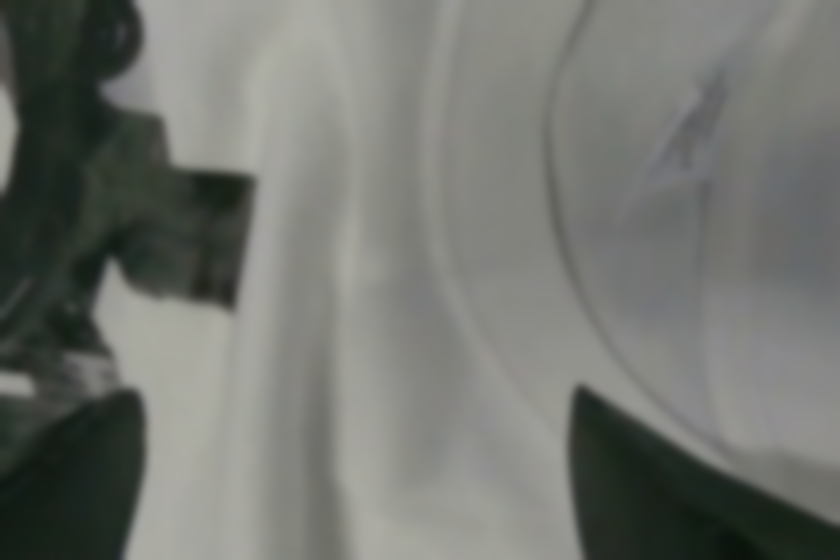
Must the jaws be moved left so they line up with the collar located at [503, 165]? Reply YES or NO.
NO

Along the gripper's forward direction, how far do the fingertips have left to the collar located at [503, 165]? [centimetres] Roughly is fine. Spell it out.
Six centimetres

